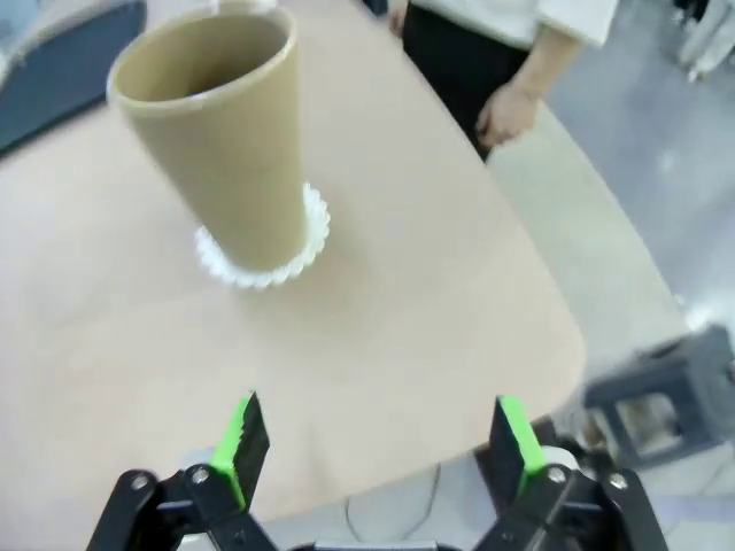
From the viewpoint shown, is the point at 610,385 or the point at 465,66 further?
the point at 610,385

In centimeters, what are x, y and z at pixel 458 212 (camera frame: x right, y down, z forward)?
(6.7, -5.5, 30.3)

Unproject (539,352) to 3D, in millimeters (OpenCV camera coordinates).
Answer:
(113, 45, 259)

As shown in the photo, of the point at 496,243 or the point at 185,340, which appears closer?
the point at 185,340

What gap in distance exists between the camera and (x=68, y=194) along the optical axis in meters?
0.312

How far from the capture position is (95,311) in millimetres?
264

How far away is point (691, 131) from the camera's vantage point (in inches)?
65.07

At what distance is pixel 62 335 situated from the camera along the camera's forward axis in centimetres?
25.5

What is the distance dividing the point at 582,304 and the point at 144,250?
128.0cm

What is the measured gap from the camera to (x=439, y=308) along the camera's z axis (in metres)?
0.271

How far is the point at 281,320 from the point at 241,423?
0.495 feet

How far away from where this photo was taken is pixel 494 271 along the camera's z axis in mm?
283

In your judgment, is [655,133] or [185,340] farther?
[655,133]

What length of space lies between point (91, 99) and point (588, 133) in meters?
1.819

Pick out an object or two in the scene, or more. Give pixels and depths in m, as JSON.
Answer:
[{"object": "table", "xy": [436, 300], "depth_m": 0.273}]

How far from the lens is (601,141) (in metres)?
1.549

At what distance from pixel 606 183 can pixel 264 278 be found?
161.0cm

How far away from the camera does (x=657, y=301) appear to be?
1.231 metres
